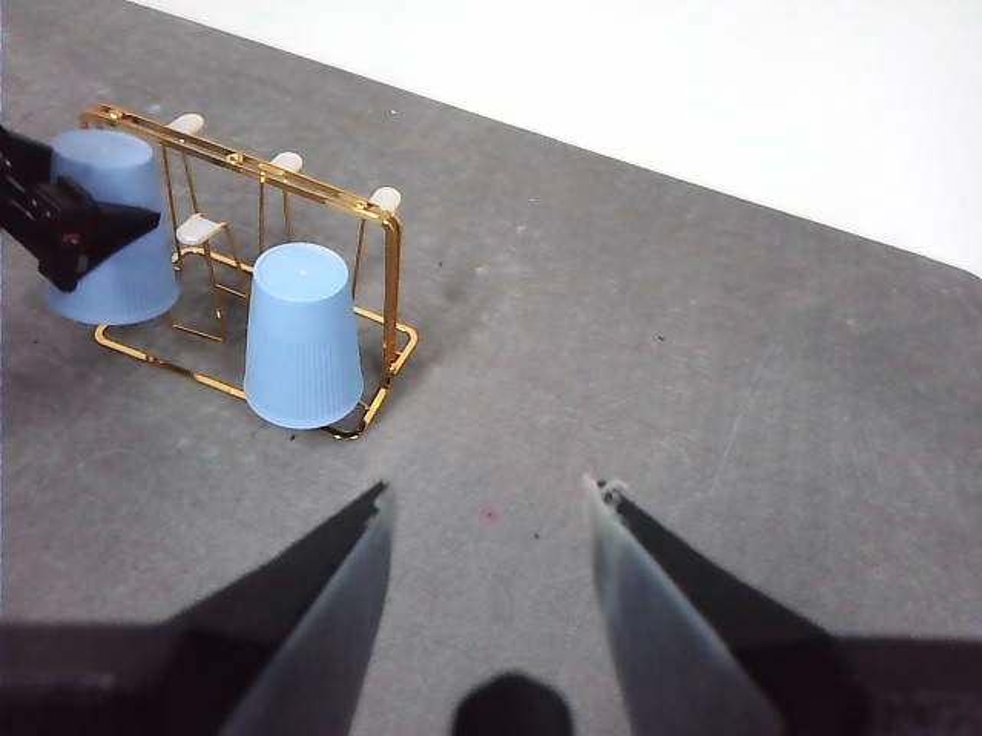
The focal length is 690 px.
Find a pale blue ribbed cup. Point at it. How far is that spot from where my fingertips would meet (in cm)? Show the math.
Where the fingertips would meet: at (508, 531), depth ≈ 12.3 cm
Pale blue ribbed cup: at (304, 384), depth ≈ 44.2 cm
Ahead = object depth − fingertip depth = 44.2 − 12.3 = 31.9 cm
Right of the fingertips ≈ -12.8 cm
Down from the fingertips ≈ -1.8 cm
Total distance = √(ahead² + right² + down²) = √(31.9² + (-12.8)² + (-1.8)²) = 34.4 cm
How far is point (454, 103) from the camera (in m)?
0.857
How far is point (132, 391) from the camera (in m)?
0.514
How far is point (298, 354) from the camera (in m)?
0.428
